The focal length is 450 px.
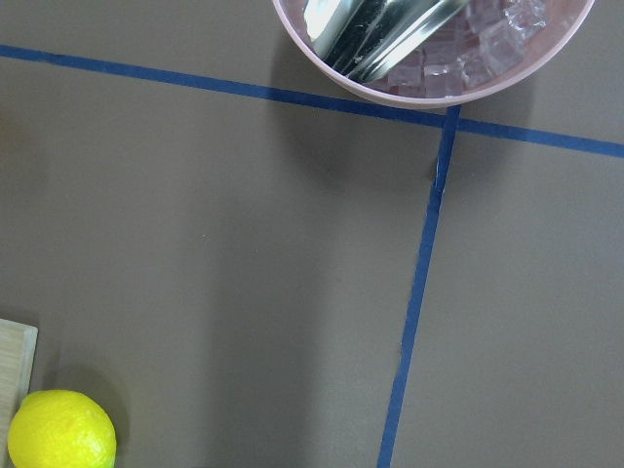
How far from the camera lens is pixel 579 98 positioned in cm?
34.3

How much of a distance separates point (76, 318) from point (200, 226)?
5.27 inches

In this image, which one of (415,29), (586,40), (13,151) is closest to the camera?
(415,29)

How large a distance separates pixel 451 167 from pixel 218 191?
0.616ft

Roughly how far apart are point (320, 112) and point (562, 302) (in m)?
0.24

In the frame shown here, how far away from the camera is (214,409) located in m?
0.37

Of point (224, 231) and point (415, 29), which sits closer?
point (415, 29)

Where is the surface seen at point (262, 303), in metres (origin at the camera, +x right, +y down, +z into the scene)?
(-0.041, 0.058, 0.368)

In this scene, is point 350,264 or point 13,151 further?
point 13,151

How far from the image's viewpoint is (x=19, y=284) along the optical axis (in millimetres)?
389

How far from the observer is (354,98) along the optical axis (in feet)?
1.18

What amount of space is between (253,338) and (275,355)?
23 millimetres

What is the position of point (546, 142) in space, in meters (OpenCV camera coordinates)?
(0.179, -0.069, 0.346)

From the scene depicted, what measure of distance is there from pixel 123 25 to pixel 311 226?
0.23 m

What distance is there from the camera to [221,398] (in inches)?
14.63

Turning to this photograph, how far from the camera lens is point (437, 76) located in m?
0.31

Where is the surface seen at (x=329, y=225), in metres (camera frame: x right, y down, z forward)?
(0.013, -0.006, 0.362)

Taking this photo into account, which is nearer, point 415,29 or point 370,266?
point 415,29

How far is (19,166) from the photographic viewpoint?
38.8 cm

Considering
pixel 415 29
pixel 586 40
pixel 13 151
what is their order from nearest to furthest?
pixel 415 29, pixel 586 40, pixel 13 151

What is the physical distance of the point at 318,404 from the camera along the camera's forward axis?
0.36m

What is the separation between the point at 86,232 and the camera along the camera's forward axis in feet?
1.26

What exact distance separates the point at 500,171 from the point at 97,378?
37.1 cm
